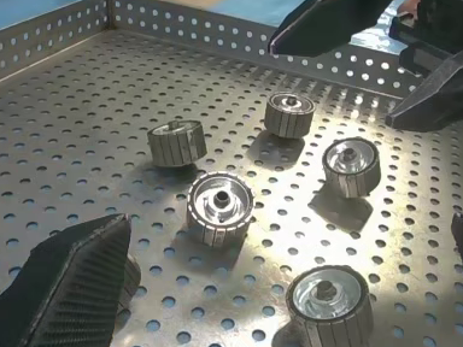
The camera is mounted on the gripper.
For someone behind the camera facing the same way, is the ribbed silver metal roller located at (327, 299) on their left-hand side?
no
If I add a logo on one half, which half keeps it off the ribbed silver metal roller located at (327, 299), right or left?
left
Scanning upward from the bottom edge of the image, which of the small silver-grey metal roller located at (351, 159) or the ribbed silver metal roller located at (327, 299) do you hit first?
the ribbed silver metal roller
